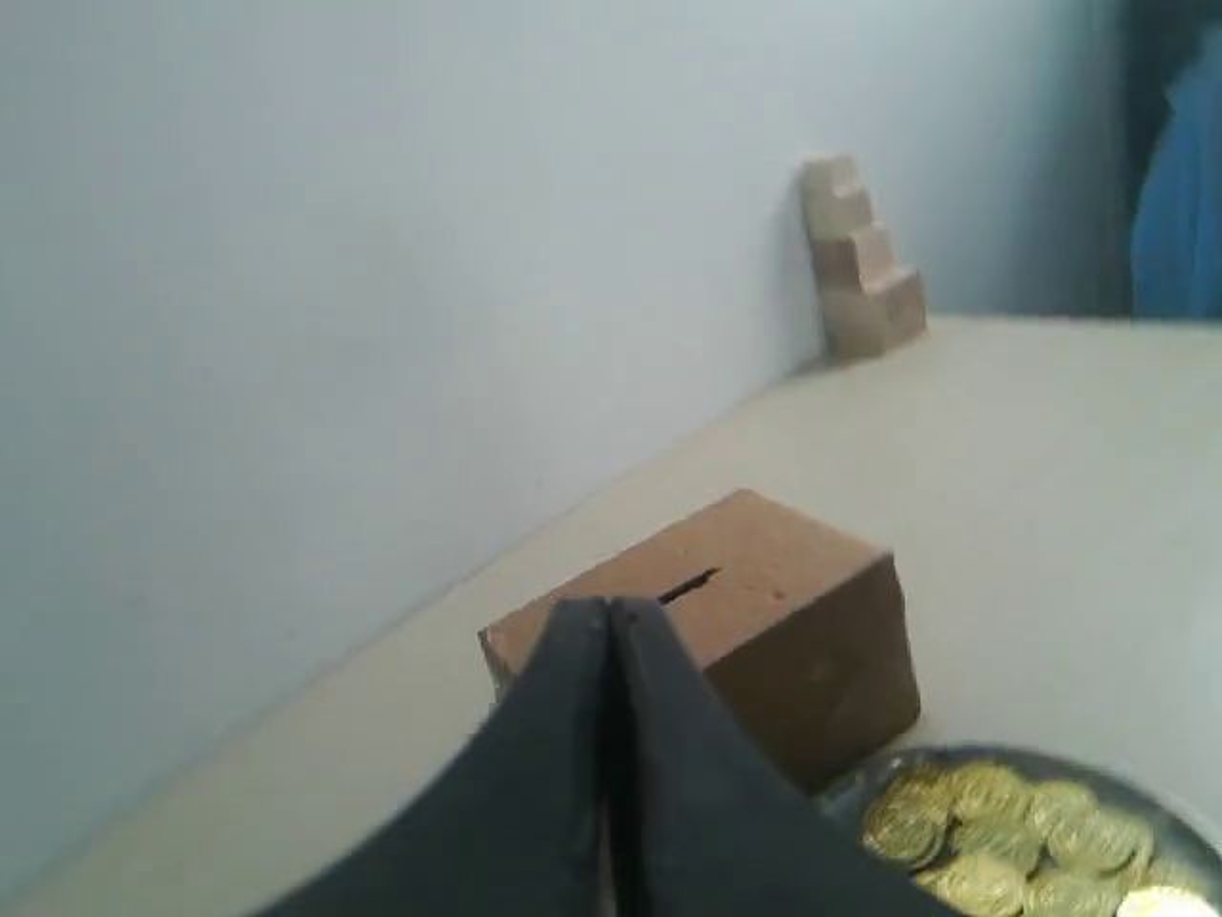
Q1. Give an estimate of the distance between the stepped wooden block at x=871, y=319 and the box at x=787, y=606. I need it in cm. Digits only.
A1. 64.2

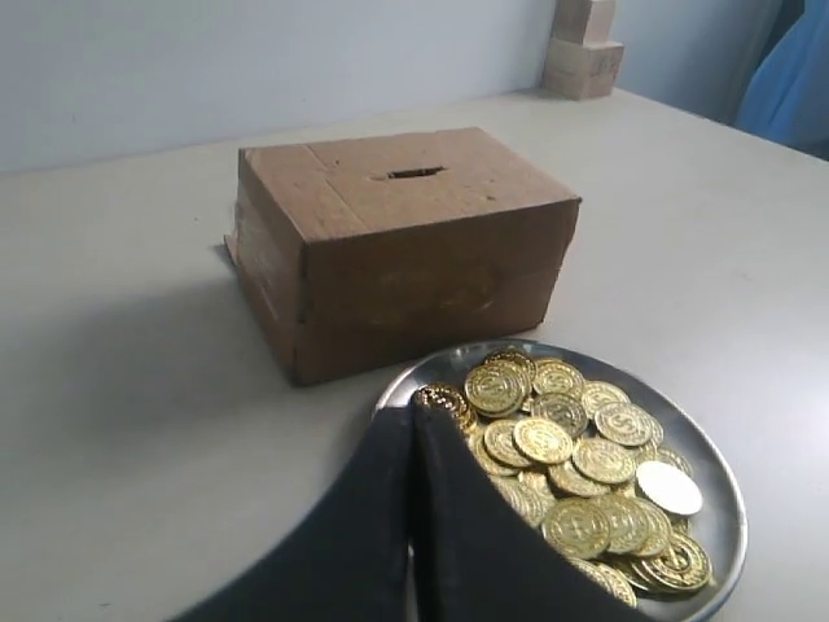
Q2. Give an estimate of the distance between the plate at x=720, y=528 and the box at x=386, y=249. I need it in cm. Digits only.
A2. 22.9

